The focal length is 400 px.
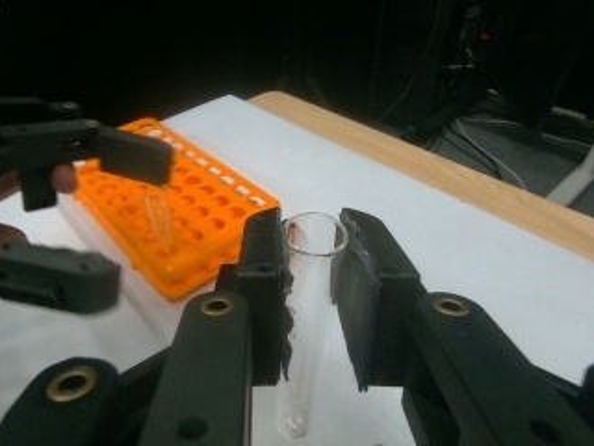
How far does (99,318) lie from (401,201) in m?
0.31

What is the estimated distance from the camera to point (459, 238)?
39.4 centimetres

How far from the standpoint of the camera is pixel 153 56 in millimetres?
1178

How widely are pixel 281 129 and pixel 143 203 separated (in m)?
0.26

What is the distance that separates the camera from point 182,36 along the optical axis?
1.24 m

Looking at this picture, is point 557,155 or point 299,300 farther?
point 557,155

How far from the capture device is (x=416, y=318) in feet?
0.23

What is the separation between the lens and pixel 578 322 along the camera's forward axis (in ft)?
1.06

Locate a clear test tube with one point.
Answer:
(303, 326)

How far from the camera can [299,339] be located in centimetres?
9.3

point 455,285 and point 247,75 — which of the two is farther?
point 247,75

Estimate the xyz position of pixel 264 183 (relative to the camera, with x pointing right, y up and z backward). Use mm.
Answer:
(-38, 46, -461)

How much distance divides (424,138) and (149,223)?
1.60 metres

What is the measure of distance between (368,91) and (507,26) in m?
0.79

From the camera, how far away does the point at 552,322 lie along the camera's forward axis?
1.059 ft

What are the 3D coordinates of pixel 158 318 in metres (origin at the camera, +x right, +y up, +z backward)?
(-0.111, -0.077, -0.317)

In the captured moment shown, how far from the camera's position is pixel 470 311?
2.69 inches

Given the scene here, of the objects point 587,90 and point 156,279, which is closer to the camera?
point 156,279
